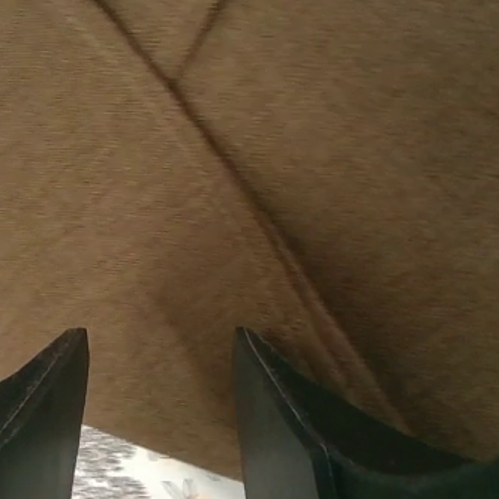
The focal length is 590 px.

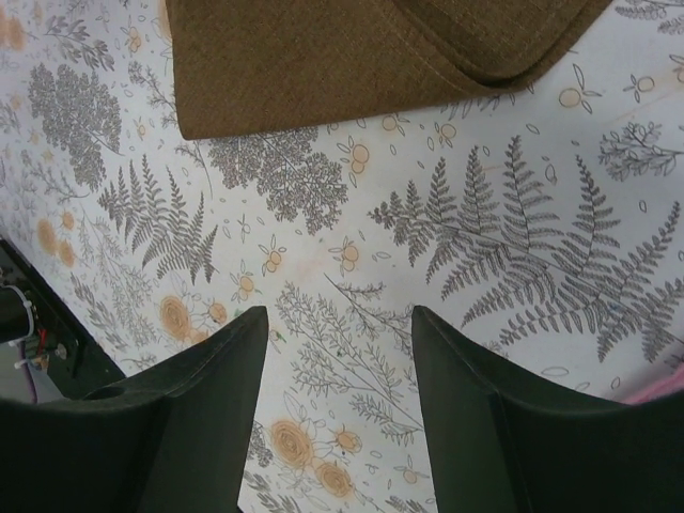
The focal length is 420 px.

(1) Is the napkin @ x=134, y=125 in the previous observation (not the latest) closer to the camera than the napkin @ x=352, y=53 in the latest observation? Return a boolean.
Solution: true
